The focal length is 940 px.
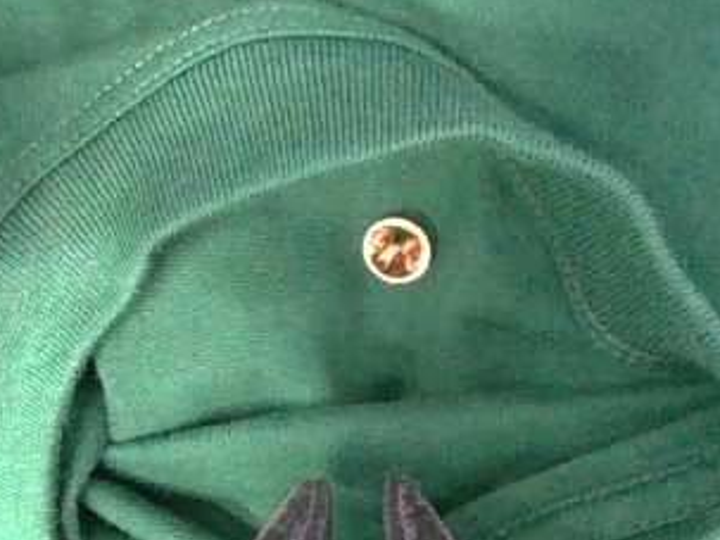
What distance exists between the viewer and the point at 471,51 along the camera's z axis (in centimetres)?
15.0

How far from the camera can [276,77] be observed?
5.36 inches

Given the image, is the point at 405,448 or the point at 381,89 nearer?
the point at 381,89

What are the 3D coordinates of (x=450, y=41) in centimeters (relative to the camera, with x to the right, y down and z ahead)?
(1.4, -3.5, 15.0)

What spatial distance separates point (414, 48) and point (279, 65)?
0.019 meters

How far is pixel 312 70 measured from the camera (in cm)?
13.5

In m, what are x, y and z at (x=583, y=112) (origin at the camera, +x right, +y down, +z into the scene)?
(0.034, -0.024, 0.147)

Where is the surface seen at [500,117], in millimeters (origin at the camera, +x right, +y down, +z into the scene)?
(20, -21, 133)

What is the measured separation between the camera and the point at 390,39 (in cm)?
13.8

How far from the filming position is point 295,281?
15.2cm

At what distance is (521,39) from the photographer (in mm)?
147

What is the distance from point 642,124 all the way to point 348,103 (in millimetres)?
46

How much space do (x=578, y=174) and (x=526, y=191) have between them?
1.3 centimetres

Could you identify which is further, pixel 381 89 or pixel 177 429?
pixel 177 429

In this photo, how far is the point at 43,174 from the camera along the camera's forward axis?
0.449 feet

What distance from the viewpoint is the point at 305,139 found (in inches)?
5.26

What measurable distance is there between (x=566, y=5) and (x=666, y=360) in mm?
56

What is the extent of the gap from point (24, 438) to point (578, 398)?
0.290 ft

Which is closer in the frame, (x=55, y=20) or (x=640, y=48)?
(x=640, y=48)

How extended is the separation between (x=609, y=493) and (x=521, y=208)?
0.156 feet

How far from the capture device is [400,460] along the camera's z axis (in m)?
0.156
